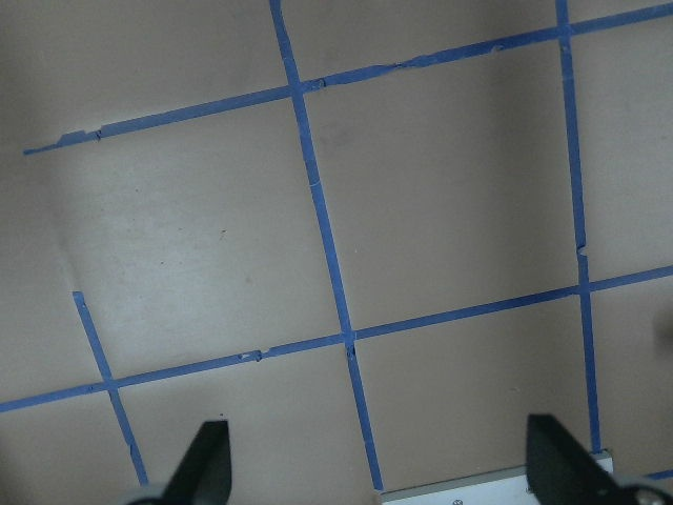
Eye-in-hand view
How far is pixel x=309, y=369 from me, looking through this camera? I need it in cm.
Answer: About 49.7 centimeters from the camera.
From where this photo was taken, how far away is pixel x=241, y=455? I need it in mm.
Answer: Depth: 520 millimeters.
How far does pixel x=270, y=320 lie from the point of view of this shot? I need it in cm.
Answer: Its depth is about 48.3 centimeters.
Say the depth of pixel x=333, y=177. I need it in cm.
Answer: About 44.9 centimeters.
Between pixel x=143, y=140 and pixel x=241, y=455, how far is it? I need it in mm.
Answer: Roughly 336 millimeters in a straight line.
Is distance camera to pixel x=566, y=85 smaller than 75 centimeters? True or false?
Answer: true
